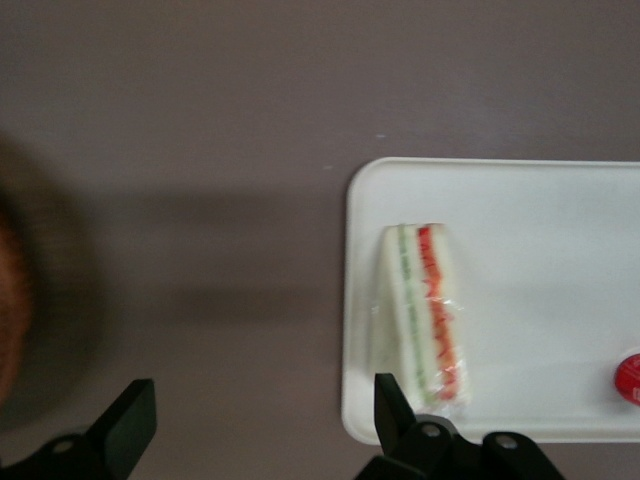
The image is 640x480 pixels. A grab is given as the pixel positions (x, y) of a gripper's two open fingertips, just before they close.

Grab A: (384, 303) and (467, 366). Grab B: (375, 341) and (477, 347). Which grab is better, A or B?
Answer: B

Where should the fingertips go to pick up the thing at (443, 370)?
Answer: [[372, 332], [481, 338]]

